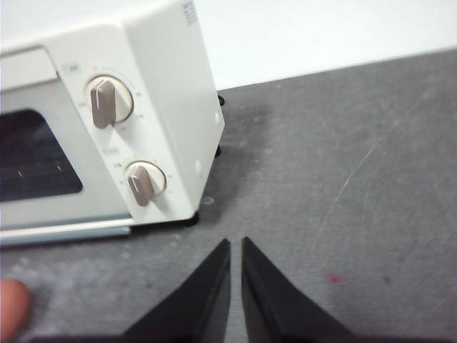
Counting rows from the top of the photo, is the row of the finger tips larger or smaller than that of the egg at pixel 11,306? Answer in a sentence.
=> The row number is smaller for the finger tips.
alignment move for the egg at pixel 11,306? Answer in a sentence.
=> Aiming the tool tip at the egg at pixel 11,306 without moving forward requires 18.4 centimeters left and 12.8 centimeters down.
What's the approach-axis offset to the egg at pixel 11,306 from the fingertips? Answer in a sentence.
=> Only counting the approach direction, the egg at pixel 11,306 is forward of the fingertip plane by 10.2 centimeters.
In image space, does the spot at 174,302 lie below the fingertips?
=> Yes.
